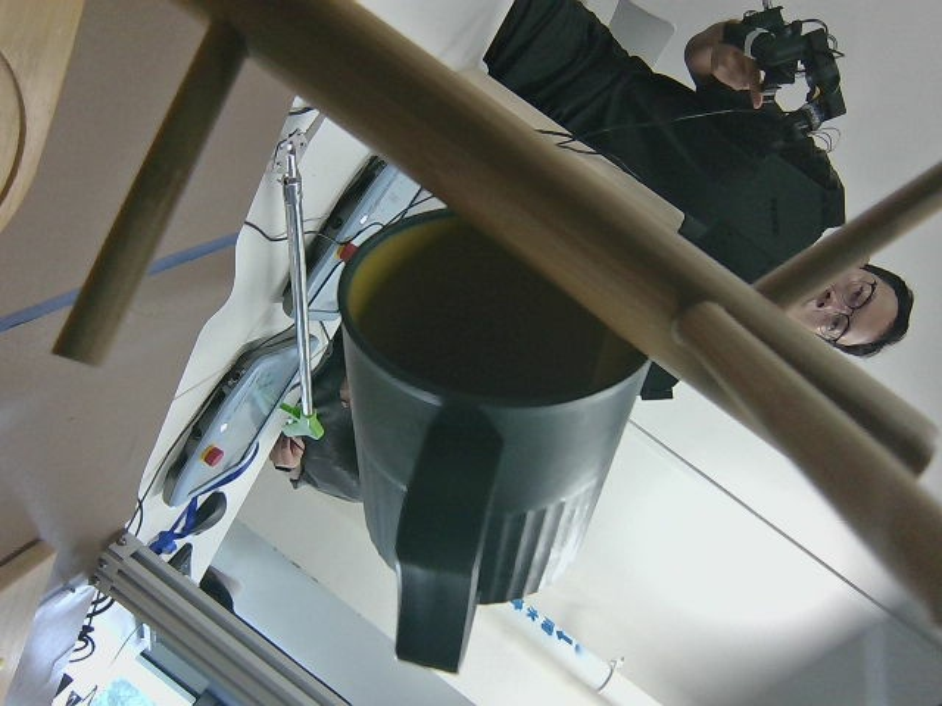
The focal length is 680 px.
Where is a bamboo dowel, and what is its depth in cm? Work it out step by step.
Position in the image: (115, 275)
Edge pixels: (75, 359), (234, 31)
Size in pixels = √((234 - 75)² + (359 - 31)²) = 365 px
True size ≈ 7.6 cm
Depth = focal length · true size / size in pixels = 680 · 7.6 / 365 = 14.2 cm
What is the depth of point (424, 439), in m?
0.15
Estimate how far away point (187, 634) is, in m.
0.65
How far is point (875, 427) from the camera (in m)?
0.13
